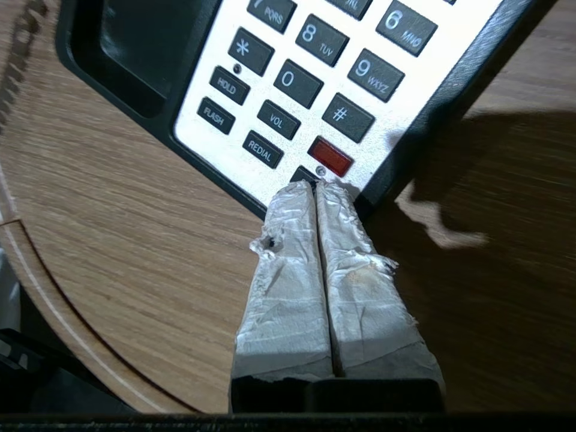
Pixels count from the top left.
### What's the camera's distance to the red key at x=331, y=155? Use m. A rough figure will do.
0.12 m from the camera.

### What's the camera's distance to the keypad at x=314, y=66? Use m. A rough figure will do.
0.11 m from the camera.

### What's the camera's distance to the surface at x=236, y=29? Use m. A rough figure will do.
0.12 m from the camera.

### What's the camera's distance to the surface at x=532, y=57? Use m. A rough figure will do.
0.13 m from the camera.

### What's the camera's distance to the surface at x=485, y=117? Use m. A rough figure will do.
0.14 m from the camera.

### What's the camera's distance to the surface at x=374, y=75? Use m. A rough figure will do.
0.11 m from the camera.

